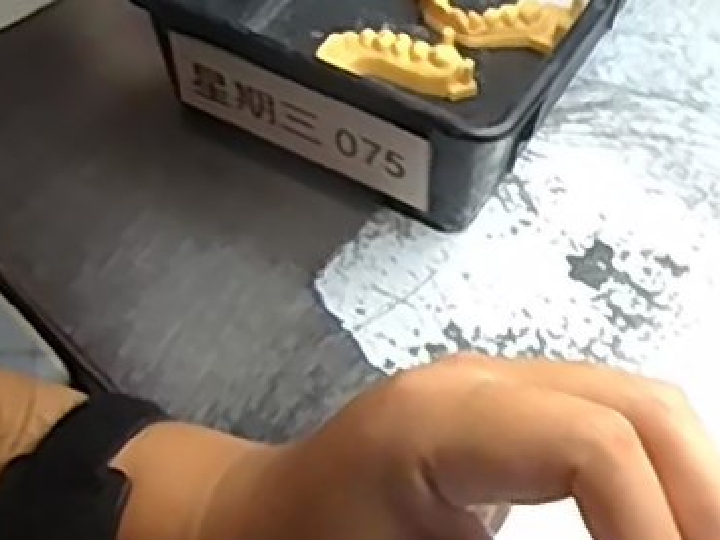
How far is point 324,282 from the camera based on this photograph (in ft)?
1.378

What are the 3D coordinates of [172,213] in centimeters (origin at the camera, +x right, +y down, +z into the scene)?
(-7.0, -2.1, 43.1)

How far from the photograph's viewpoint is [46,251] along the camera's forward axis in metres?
0.418

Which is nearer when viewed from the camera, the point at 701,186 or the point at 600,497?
the point at 600,497

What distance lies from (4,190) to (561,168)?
214 mm

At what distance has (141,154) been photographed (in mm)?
451

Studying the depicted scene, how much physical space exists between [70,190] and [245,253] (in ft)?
0.238

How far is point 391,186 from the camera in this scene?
16.84 inches

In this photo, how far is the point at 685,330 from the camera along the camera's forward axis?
0.411 metres

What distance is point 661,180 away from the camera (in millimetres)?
454

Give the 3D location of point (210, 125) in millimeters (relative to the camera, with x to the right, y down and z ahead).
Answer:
(-61, -59, 468)

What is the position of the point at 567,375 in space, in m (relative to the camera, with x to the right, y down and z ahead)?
(0.046, 0.023, 0.265)

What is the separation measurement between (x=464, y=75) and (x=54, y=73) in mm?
172

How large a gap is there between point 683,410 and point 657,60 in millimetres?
270

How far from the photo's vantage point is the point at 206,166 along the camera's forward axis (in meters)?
0.451

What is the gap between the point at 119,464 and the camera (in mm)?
309

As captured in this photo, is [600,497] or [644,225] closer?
[600,497]

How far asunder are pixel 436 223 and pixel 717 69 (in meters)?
0.152

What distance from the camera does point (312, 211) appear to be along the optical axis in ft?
1.444

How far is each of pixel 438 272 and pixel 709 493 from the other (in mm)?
184
